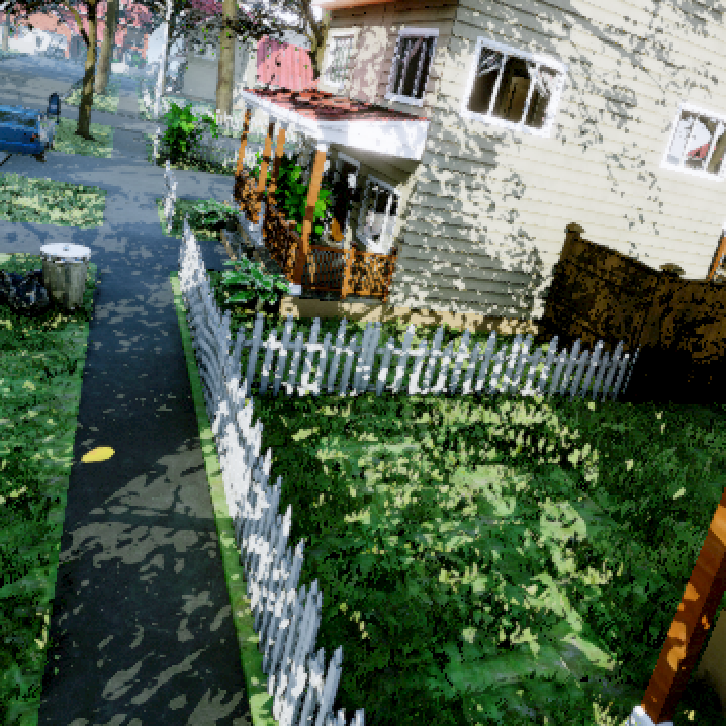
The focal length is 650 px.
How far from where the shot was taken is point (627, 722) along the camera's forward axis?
5.04 m

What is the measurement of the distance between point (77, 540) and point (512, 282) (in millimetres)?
9350

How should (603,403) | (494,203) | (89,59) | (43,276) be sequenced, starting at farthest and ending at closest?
(89,59) → (494,203) → (603,403) → (43,276)

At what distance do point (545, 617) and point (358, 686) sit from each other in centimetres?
185

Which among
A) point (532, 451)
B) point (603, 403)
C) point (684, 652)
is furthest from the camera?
point (603, 403)

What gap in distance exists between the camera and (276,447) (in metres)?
7.68

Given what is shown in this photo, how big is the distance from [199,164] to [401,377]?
19558mm

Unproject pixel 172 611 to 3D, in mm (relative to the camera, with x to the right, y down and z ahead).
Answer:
(-1420, 1865, 5507)

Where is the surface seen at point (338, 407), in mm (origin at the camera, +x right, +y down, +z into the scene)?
(-277, 538, 8950)

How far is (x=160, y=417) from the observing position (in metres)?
8.07

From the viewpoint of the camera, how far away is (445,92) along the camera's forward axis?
1077 cm

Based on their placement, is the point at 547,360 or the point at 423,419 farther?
the point at 547,360

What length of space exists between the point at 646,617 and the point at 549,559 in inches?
39.5

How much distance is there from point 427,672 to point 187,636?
72.1 inches

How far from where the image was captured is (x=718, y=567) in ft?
14.1

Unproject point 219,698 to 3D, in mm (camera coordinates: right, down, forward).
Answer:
(-932, 2233, 4895)

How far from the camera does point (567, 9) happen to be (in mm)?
10730

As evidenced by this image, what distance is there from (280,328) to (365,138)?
3543 millimetres

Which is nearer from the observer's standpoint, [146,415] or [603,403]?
[146,415]

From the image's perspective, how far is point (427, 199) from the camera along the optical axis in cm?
1157

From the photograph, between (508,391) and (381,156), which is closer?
(508,391)

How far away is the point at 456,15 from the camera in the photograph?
33.7ft

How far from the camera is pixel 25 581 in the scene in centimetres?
557
